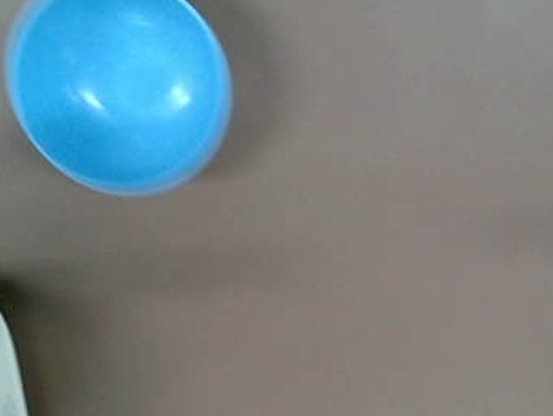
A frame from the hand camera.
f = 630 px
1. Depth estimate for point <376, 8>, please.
I'd say 0.419 meters.
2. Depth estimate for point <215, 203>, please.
I'd say 0.465 meters.
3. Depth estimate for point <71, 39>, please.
I'd say 0.404 meters.
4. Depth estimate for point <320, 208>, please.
I'd say 0.462 meters.
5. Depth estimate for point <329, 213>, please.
I'd say 0.462 meters.
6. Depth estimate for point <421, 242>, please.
I'd say 0.466 meters.
